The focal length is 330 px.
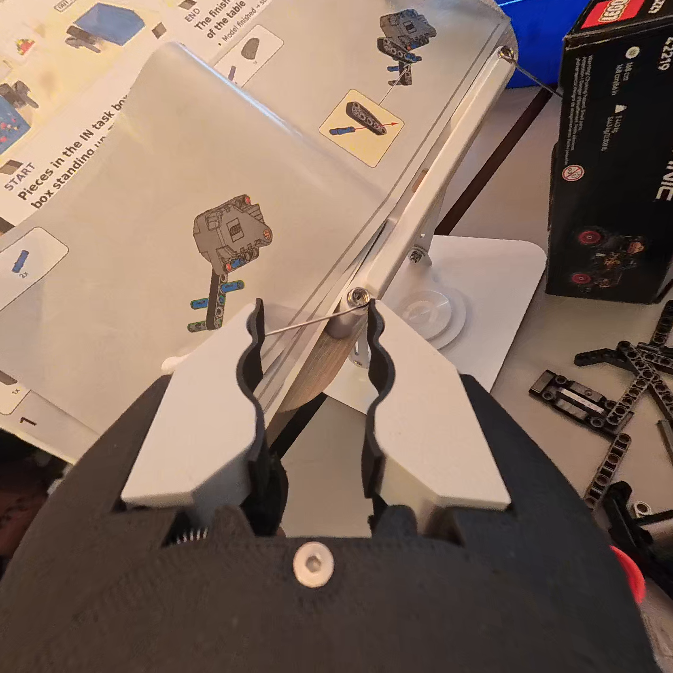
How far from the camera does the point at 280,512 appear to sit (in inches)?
11.77

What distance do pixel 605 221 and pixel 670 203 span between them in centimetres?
3.0

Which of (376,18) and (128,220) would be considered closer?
(128,220)

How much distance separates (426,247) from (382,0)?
197mm

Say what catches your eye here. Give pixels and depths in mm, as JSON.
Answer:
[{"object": "black set box", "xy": [634, 151], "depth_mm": 188}, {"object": "blue bin", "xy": [538, 4], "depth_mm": 388}, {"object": "open instruction booklet", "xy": [197, 160], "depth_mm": 143}, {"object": "metal clip post", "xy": [357, 298], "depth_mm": 156}]

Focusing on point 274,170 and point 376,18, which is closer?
point 274,170

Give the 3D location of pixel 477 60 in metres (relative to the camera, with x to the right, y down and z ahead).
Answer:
(0.090, -0.178, 0.218)

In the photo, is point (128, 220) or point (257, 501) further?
point (257, 501)

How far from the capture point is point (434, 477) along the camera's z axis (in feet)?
0.218

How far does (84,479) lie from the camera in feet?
0.203

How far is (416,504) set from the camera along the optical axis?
0.066 metres

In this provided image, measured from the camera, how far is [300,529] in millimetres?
287

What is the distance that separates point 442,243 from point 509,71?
18.7 centimetres

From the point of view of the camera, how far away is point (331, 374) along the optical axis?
0.164 metres

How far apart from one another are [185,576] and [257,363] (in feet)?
0.214

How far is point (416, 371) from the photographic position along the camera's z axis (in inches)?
3.72

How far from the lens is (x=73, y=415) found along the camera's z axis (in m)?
0.128

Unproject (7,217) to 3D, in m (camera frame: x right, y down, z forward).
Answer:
(-0.142, -0.051, 0.132)
